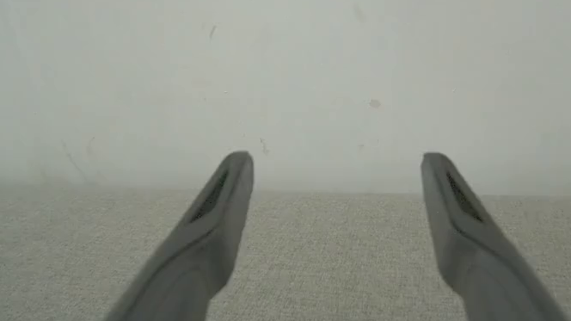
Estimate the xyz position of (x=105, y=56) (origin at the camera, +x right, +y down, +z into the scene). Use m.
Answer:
(-0.192, -0.112, 0.472)

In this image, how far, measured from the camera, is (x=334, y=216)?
0.333 m

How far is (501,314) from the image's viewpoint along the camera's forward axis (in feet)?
0.206

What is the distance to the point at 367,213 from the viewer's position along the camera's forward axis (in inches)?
12.93

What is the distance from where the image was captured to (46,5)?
458mm

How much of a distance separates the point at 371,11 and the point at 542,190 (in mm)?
247

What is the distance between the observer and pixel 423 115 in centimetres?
39.6

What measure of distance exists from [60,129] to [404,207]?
1.438 feet

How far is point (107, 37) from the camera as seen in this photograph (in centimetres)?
45.7

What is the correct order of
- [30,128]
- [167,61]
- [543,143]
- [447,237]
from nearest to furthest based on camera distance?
[447,237], [543,143], [167,61], [30,128]

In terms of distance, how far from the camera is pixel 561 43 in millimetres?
320

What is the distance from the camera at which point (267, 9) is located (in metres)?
0.386

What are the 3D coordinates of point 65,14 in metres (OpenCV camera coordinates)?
(-0.228, -0.153, 0.457)

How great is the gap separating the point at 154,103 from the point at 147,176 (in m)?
0.109

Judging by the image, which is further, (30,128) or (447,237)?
(30,128)

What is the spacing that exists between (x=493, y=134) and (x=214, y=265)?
36.6 cm

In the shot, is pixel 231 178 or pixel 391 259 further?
pixel 391 259

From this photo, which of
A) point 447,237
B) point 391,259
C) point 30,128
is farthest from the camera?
point 30,128

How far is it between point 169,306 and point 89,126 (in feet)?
1.681

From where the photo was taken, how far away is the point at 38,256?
1.104 feet

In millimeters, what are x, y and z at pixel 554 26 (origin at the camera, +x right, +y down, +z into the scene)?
(222, -109, 314)

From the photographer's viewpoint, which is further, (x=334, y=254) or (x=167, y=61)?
(x=167, y=61)

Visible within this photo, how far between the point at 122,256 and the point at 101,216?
0.252ft
